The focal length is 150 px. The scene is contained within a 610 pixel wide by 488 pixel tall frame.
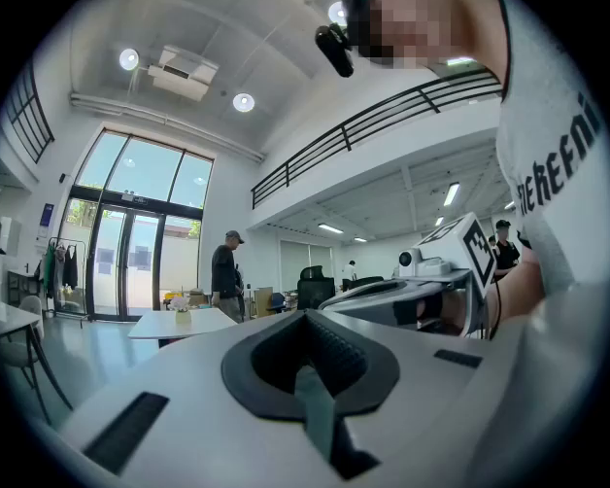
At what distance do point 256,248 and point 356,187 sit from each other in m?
3.094

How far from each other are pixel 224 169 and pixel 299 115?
2.543 metres

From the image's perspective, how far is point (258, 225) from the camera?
12.517 feet

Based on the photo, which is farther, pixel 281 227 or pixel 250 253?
pixel 281 227

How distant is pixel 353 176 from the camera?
1995mm

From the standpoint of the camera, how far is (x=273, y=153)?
3.807 m

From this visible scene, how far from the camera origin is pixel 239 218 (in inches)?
152.37

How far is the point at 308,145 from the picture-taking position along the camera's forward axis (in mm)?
2732

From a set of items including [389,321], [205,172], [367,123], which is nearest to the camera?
[389,321]

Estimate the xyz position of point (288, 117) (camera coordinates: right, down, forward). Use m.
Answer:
(-0.427, -3.436, 3.210)

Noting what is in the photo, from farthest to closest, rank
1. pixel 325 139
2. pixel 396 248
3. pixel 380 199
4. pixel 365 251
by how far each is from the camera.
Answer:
pixel 365 251
pixel 396 248
pixel 380 199
pixel 325 139

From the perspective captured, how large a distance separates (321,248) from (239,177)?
14.198ft

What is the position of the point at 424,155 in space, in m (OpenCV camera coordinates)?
(1.587, -1.170, 1.435)

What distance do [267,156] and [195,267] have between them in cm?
372.7

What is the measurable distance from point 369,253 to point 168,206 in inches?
273.25

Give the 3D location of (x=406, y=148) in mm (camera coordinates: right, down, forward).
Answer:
(1311, -1231, 1465)

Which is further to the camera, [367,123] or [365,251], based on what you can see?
[365,251]

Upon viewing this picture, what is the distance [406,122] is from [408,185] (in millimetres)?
1103

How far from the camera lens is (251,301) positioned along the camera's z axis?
3408mm

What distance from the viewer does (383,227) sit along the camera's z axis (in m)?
5.145

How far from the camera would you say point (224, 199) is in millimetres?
3607

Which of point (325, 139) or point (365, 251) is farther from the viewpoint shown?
point (365, 251)

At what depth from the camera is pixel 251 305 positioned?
3.353 m
